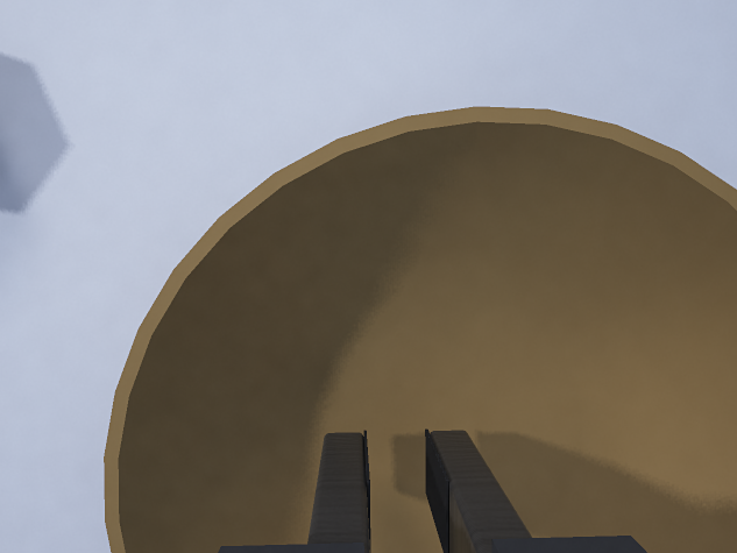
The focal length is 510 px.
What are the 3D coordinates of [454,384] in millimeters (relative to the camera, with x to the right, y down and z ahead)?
(24, 30, 140)

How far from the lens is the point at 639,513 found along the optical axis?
0.456 ft

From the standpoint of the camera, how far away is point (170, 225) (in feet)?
0.454

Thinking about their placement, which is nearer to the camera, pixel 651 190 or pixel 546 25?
pixel 651 190

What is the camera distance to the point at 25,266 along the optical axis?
0.139 m

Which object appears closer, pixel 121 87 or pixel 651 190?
pixel 651 190

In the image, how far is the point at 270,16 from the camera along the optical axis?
0.438 ft

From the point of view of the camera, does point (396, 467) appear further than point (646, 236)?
Yes

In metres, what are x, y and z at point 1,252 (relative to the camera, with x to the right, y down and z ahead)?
(-0.099, -0.007, 0.138)

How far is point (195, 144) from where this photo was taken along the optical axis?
0.448 feet

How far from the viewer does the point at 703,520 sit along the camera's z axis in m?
0.131

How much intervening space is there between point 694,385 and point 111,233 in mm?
158

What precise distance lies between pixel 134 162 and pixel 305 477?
98mm

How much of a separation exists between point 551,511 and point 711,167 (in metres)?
0.105

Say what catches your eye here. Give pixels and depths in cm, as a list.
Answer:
- bowl (447,321): 13.8 cm

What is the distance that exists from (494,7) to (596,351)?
0.096 meters

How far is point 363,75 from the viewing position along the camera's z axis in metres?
0.135

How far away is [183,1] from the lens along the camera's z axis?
13.3 cm
